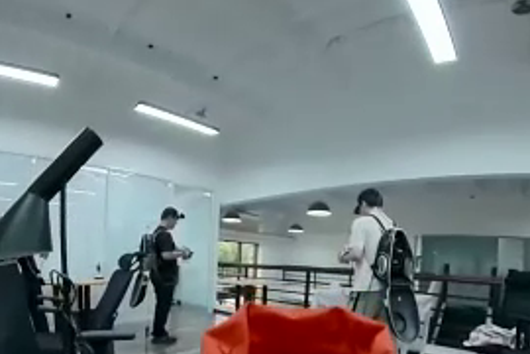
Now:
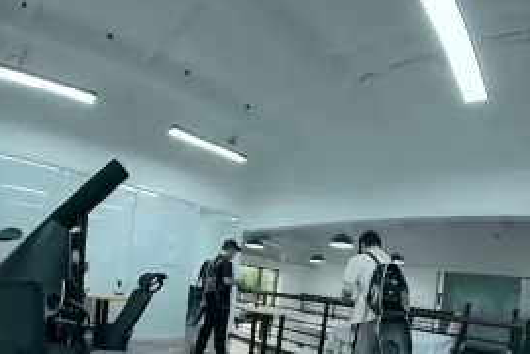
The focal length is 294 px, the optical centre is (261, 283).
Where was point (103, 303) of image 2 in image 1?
[84, 289]
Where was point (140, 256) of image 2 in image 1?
[117, 238]
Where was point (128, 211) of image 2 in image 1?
[101, 194]
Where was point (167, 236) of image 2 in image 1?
[143, 216]
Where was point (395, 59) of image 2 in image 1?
[363, 22]
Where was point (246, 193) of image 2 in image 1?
[219, 167]
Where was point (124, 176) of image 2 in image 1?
[99, 143]
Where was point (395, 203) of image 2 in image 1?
[369, 168]
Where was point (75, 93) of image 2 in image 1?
[37, 77]
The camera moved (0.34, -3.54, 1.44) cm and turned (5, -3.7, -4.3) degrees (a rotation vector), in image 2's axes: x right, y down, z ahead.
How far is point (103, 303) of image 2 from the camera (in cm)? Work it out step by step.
Same point in image 1: (84, 289)
Lens distortion: too large to triangulate
Depth by eye ≈ 342.4 cm
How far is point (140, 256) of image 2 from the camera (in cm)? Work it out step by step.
Same point in image 1: (117, 238)
Lens distortion: too large to triangulate
Depth by eye ≈ 443.5 cm
